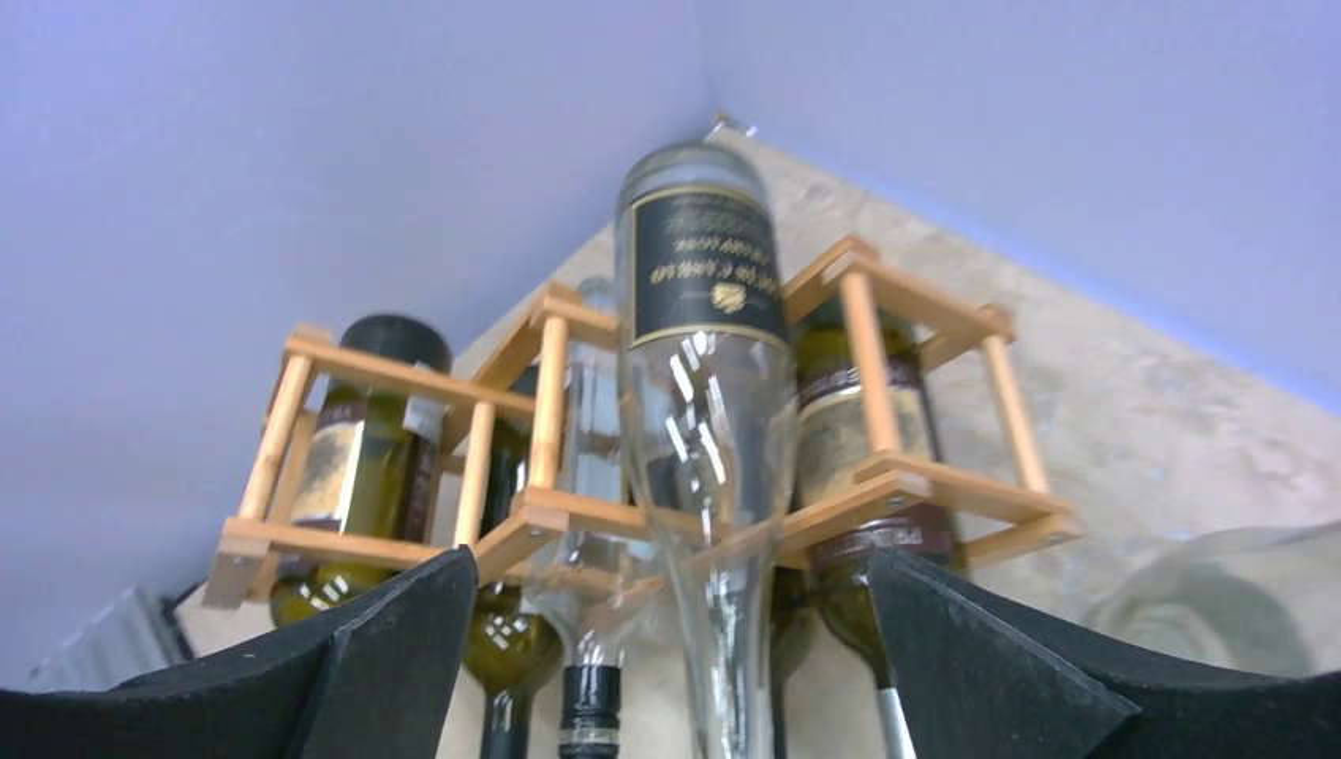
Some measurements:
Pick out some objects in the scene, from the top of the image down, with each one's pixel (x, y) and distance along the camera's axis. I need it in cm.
wooden wine rack: [522, 378], 42.9 cm
clear glass bottle: [709, 394], 28.8 cm
green wine bottle: [835, 443], 34.0 cm
green wine bottle: [370, 468], 39.6 cm
clear glass bottle: [590, 587], 35.1 cm
green wine bottle: [793, 626], 38.3 cm
green wine bottle: [511, 650], 40.5 cm

